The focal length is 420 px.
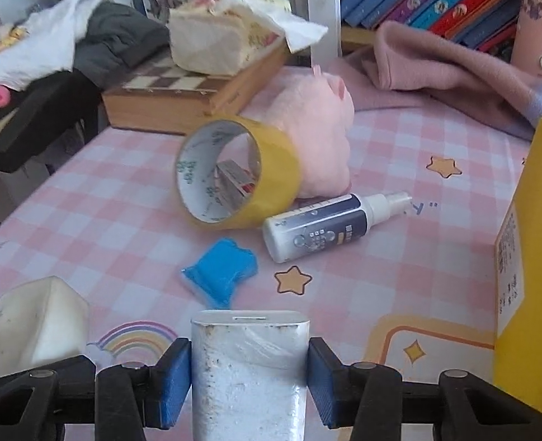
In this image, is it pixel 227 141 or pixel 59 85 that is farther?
pixel 59 85

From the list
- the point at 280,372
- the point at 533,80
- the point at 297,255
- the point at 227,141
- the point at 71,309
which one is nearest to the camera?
the point at 280,372

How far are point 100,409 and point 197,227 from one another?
264mm

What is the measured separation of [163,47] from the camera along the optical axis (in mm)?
588

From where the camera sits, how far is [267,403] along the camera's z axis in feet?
0.41

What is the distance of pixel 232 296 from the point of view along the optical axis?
270mm

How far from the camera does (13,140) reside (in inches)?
18.48

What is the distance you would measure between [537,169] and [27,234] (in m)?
0.41

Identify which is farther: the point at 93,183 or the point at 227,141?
the point at 93,183

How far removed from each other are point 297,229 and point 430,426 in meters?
0.15

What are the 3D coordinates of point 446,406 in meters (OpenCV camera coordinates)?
(0.036, 0.037, 0.074)

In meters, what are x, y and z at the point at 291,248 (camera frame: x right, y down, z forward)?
(0.014, 0.018, 0.282)

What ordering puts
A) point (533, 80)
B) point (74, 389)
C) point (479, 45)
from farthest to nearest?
point (479, 45), point (533, 80), point (74, 389)

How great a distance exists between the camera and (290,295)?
27.7 cm

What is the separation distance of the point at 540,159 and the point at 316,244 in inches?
6.39

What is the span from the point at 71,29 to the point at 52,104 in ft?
0.40

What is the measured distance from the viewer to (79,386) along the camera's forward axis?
81mm

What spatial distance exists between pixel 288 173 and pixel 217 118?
0.06 metres

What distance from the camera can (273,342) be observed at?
0.415 ft

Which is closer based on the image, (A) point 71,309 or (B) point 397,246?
(A) point 71,309

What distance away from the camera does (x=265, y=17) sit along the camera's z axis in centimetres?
36.7

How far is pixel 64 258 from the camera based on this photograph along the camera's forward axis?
0.31 meters

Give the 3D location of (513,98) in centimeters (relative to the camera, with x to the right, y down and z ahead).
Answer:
(26.2, -13.5, 38.3)
